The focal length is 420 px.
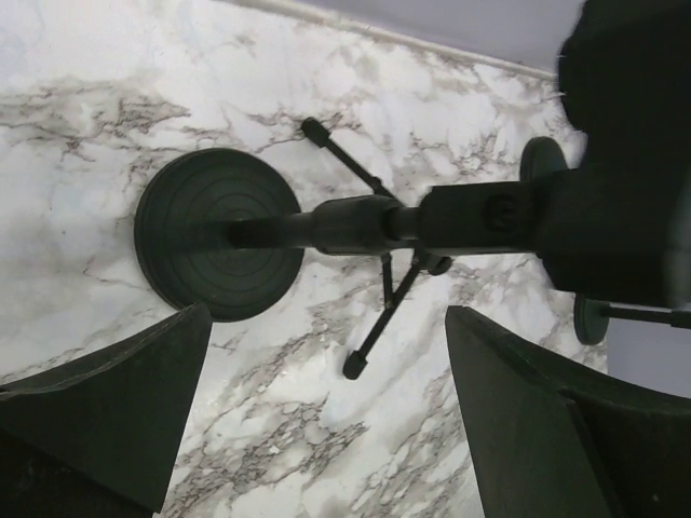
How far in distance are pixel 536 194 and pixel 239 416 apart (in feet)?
0.795

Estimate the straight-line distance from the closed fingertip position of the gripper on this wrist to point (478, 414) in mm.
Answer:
58

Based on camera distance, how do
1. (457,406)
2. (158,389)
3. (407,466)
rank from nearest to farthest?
1. (158,389)
2. (407,466)
3. (457,406)

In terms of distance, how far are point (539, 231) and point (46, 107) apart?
0.781 ft

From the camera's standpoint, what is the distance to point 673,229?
0.075 meters

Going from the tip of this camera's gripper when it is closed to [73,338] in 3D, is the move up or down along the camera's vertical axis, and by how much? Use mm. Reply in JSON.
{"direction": "down", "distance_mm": 20}

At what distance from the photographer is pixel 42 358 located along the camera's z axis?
0.211 metres

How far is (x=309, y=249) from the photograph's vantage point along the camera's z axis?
1.039 feet

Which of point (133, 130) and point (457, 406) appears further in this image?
point (457, 406)

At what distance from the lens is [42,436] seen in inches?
2.64

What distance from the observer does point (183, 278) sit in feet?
0.793

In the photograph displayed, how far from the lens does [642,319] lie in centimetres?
60.9

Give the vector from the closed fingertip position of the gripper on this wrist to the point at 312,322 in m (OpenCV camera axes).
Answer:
(-0.021, 0.025, 0.170)

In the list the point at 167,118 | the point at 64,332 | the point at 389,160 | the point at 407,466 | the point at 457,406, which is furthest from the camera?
the point at 457,406

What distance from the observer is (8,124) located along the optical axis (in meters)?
0.201

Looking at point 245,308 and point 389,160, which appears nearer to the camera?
point 245,308

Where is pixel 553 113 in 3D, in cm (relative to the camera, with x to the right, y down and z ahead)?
(28.0, -20.6, 57.3)

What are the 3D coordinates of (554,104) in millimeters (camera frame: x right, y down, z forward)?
(283, -220, 575)

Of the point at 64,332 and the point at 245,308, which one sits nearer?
the point at 64,332

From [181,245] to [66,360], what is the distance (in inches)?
3.28

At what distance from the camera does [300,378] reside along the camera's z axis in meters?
0.314

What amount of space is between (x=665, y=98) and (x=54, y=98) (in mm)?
254

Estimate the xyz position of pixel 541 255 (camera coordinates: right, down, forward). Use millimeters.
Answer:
(42, -2, 92)

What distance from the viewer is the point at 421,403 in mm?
405

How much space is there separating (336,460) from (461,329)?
0.825ft

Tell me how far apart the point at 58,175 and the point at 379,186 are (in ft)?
0.660

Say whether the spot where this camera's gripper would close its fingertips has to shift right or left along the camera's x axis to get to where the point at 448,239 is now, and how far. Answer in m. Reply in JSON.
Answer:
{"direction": "right", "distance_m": 0.037}
